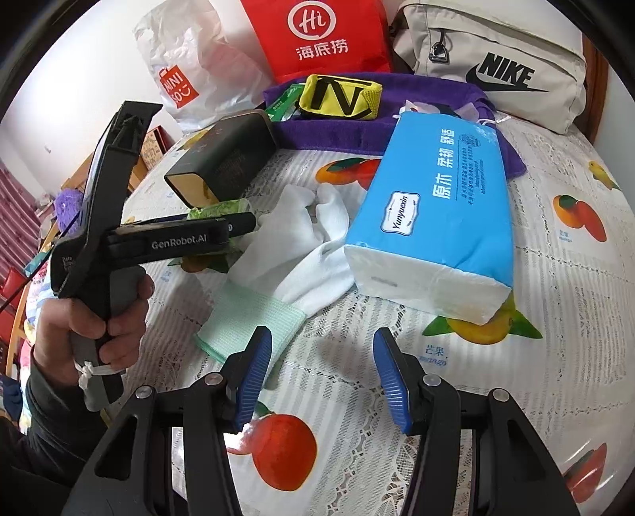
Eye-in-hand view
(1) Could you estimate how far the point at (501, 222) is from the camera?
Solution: about 99 mm
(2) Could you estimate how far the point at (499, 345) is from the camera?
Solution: about 117 mm
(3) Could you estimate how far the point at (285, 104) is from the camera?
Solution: about 279 mm
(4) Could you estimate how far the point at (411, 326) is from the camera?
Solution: about 140 mm
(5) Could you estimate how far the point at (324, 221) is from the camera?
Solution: about 187 mm
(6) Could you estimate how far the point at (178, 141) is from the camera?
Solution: about 453 mm
